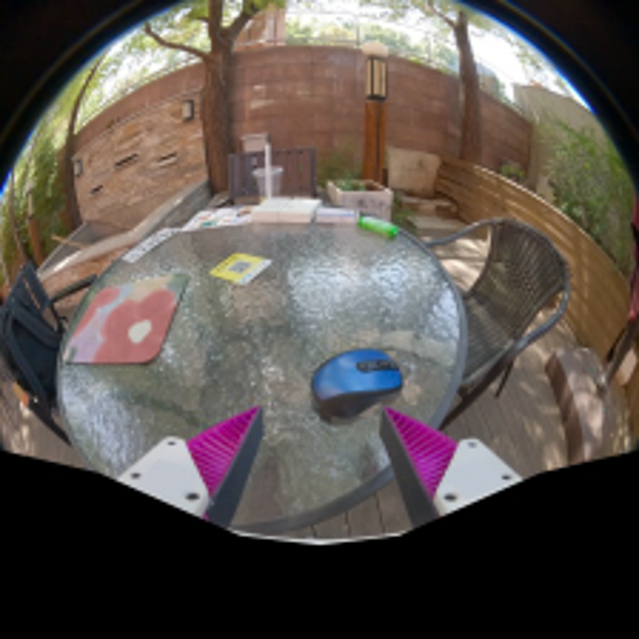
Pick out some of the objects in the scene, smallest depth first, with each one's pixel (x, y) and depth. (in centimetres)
- blue computer mouse: [349, 383]; 22.3 cm
- floral mouse pad: [124, 323]; 31.3 cm
- yellow card: [241, 269]; 41.6 cm
- green bottle: [372, 223]; 52.9 cm
- white box: [278, 209]; 56.4 cm
- dark wicker chair: [523, 272]; 69.4 cm
- dark wicker chair: [298, 166]; 113.5 cm
- white planter box: [375, 198]; 166.3 cm
- beige cushion: [409, 172]; 291.2 cm

